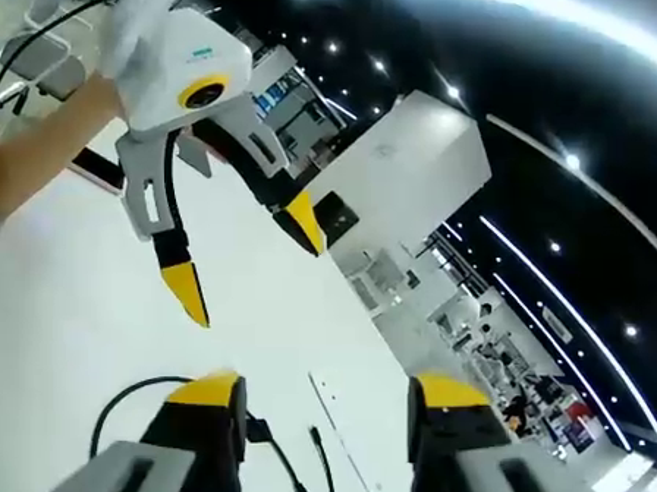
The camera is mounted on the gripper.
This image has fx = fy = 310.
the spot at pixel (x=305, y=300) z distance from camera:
31.5 in
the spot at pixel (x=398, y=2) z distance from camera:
98.6 in
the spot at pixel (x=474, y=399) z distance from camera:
3.3 in
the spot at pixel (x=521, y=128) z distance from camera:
103.1 in
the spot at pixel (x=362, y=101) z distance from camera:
185.2 in
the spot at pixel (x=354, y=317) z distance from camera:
40.7 in
